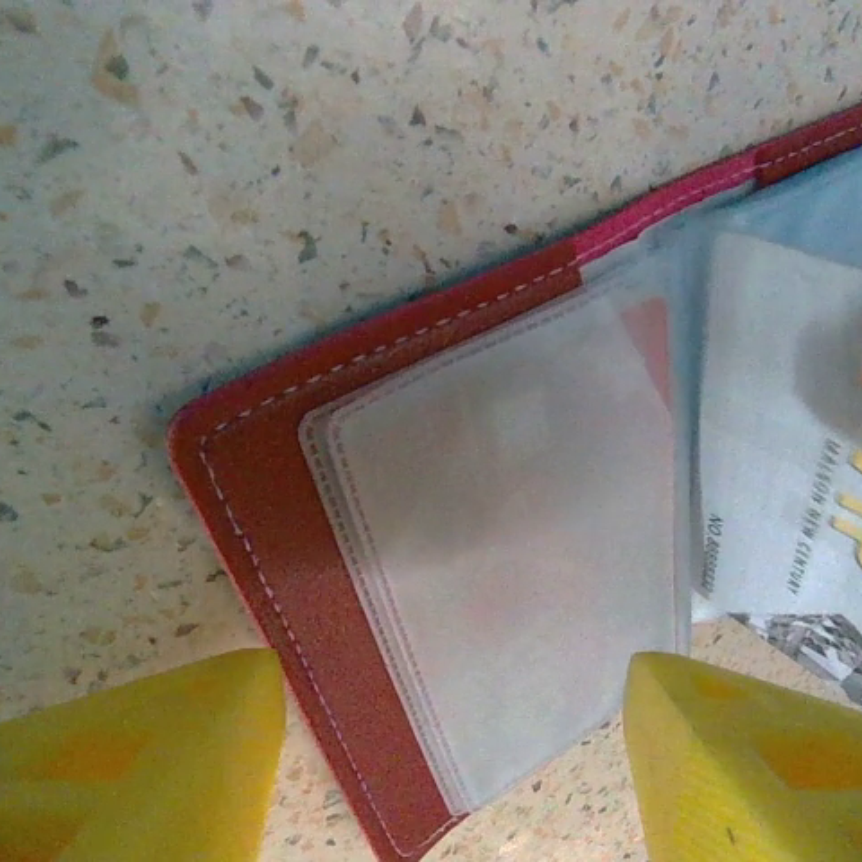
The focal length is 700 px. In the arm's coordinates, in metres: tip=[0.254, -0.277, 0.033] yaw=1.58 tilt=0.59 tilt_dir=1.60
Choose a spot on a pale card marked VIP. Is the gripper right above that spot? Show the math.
Pale card marked VIP: pixel (803, 521)
Spot straight below the gripper: (401, 626)
Gap right in the picture ≈ 0.066 m
Gap up in the picture ≈ 0.006 m
Picture right, in the arm's axes = (cos(yaw), sin(yaw)) = (cos(1.58), sin(1.58)) = (-0.009, 1.000)
Picture up, in the arm's axes = (-sin(yaw), cos(yaw)) = (-1.000, -0.009)
Move = gap right × picture right + gap up × picture up = 0.066 × (-0.009, 1.000) + 0.006 × (-1.000, -0.009) = (-0.007, 0.066) m
Target = tip + move = (0.254, -0.277) + (-0.007, 0.066) = (0.247, -0.211) m
Distance to move = √((-0.007)² + 0.066²) = 0.066 m
Lined up (within 0.02 m)? 0.066 ≥ 0.02, so no
